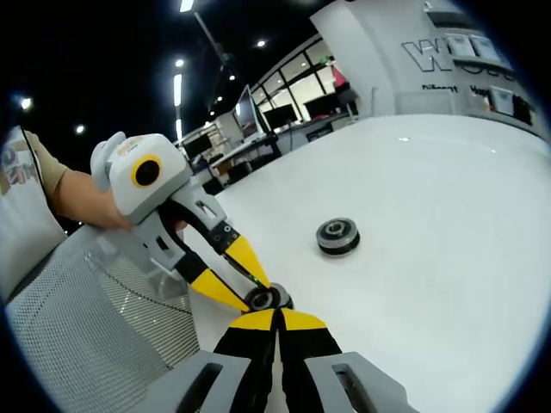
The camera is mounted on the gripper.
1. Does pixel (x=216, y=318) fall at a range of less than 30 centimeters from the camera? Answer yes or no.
yes
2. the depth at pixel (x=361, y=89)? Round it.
about 166 centimeters
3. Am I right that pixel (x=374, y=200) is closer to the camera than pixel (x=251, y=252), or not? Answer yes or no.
no
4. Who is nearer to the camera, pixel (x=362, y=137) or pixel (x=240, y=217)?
pixel (x=240, y=217)
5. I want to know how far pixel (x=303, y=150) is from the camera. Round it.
about 69 centimeters
